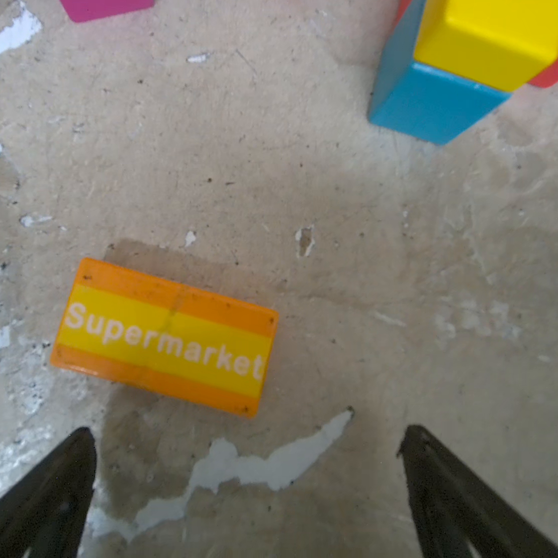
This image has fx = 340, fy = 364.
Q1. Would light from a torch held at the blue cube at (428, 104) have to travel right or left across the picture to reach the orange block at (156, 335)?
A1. left

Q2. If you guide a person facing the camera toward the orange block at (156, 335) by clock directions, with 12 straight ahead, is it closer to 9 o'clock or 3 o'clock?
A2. 3 o'clock

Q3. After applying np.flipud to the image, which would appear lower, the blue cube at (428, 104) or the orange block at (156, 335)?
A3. the blue cube

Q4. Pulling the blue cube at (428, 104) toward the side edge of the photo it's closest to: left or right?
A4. right

